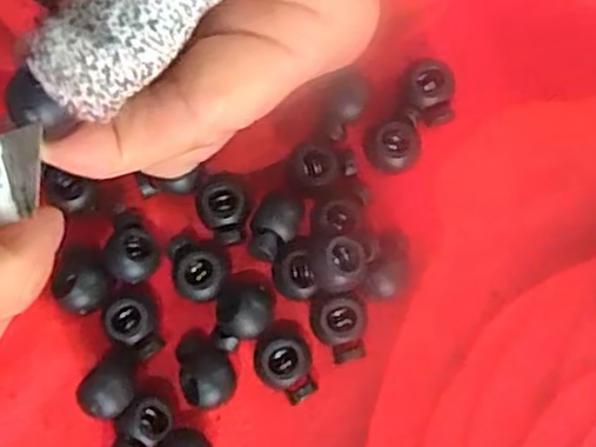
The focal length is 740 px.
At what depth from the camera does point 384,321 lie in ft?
0.685

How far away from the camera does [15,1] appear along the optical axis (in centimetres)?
21.9

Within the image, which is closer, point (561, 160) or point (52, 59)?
point (52, 59)

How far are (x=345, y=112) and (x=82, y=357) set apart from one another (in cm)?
10.1

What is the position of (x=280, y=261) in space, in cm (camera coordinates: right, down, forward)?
(-0.5, 1.0, 20.2)

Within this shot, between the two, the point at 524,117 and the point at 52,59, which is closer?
the point at 52,59

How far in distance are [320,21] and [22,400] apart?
126 millimetres

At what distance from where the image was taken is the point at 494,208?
21.7cm

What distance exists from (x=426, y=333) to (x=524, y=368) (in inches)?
1.11

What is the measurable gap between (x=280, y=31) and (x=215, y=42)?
1.5cm

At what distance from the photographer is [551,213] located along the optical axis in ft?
0.709

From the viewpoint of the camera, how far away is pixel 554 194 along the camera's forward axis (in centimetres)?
21.7

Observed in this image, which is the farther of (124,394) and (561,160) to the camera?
(561,160)

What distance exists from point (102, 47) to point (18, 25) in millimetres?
88

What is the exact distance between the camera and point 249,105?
0.166 m

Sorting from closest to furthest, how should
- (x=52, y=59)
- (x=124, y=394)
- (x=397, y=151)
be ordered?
(x=52, y=59) < (x=124, y=394) < (x=397, y=151)

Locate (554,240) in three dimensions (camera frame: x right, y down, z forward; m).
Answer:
(0.073, 0.005, 0.214)

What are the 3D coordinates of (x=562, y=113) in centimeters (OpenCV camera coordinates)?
(7.8, -3.2, 22.3)

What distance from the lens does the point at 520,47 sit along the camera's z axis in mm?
228

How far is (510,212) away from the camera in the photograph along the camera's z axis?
0.711 ft

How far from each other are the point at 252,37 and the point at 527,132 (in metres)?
0.099

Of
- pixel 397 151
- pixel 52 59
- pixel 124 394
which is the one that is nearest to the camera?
pixel 52 59

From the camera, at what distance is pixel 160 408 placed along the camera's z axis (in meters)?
0.195
